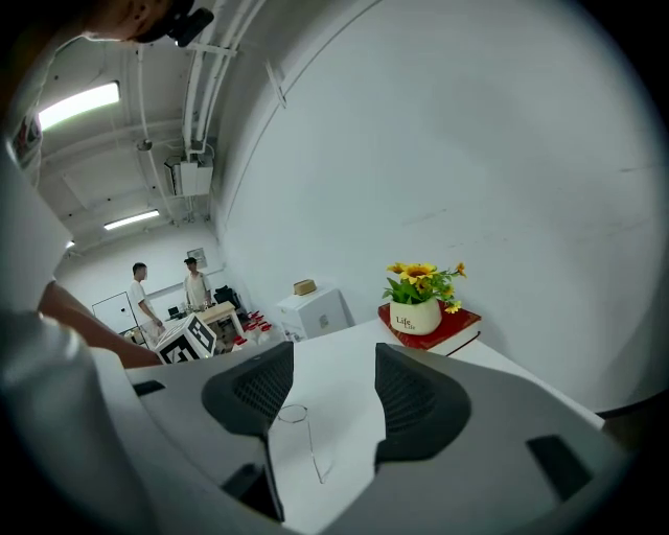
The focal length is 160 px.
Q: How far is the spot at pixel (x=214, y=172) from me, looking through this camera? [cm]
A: Approx. 238.6 cm
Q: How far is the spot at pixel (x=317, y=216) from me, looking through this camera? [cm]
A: Approx. 86.3 cm
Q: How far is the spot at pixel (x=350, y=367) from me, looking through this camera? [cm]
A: Approx. 35.8 cm
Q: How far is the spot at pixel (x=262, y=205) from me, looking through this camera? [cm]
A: Approx. 131.9 cm
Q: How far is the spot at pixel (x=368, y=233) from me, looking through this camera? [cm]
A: Approx. 66.6 cm
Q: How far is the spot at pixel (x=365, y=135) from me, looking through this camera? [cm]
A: Approx. 52.6 cm
